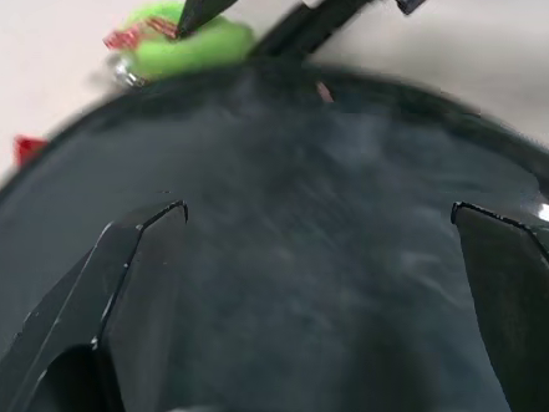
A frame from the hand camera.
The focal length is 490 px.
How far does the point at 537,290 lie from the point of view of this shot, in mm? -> 73 mm
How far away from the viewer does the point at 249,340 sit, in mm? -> 134 mm
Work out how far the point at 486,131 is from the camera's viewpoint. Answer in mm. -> 187 mm
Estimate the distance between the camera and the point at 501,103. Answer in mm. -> 212 mm
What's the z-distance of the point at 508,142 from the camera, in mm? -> 184 mm
